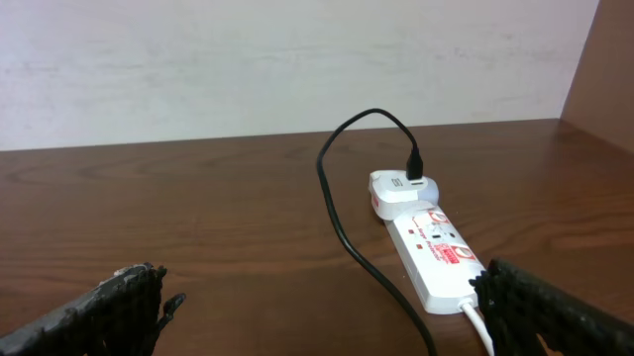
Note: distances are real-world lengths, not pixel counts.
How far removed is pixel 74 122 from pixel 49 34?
0.480ft

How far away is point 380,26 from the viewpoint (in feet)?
1.784

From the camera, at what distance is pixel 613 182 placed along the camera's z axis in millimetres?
444

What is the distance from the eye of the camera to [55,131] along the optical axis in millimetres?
577

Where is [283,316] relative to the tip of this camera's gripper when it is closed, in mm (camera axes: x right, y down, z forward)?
(-26, 87, 182)

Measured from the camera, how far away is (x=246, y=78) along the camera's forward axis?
0.565 meters

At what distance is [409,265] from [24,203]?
0.520 metres

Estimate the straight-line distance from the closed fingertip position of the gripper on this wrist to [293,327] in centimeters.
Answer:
19.6

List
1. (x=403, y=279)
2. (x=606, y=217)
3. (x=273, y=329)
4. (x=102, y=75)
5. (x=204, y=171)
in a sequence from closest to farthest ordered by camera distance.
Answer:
1. (x=273, y=329)
2. (x=403, y=279)
3. (x=606, y=217)
4. (x=204, y=171)
5. (x=102, y=75)

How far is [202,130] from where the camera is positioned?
0.605 metres

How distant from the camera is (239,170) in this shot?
1.656 feet

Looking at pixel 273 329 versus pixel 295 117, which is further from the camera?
pixel 295 117

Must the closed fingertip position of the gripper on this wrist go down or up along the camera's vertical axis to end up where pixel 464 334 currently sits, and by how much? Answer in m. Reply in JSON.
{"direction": "down", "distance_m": 0.092}

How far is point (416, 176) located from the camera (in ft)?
1.187

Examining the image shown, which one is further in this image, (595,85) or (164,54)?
(595,85)

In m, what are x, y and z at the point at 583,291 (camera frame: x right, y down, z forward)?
(0.245, 0.104, 0.289)

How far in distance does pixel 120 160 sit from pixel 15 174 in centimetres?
16.1

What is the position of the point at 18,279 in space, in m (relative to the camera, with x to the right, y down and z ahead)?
(-0.303, 0.105, 0.326)

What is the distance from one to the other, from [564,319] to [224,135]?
23.78 inches

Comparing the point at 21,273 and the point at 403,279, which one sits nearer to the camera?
the point at 403,279

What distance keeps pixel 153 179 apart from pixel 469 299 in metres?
0.448

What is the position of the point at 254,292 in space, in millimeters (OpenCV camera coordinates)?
(-56, 109, 301)

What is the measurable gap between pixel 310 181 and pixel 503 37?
1.458 ft

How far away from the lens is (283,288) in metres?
0.303

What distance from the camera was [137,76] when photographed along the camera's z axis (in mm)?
545

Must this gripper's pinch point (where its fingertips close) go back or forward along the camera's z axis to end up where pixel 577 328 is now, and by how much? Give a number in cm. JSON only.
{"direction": "back", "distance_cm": 3.5}

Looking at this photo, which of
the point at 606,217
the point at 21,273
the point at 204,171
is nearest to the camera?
the point at 21,273
